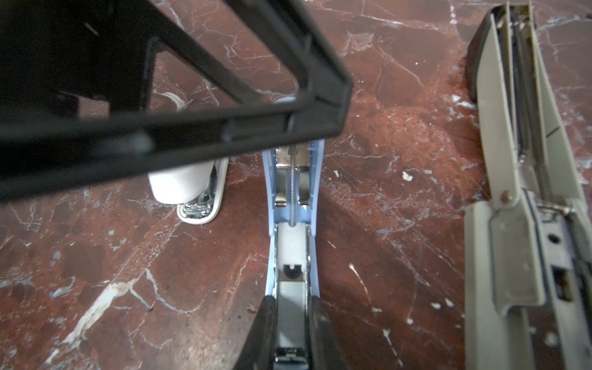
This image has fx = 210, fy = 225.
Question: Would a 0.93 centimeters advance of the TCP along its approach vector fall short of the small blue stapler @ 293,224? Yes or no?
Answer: Yes

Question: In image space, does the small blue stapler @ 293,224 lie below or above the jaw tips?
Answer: Above

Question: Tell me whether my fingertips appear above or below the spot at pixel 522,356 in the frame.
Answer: Above

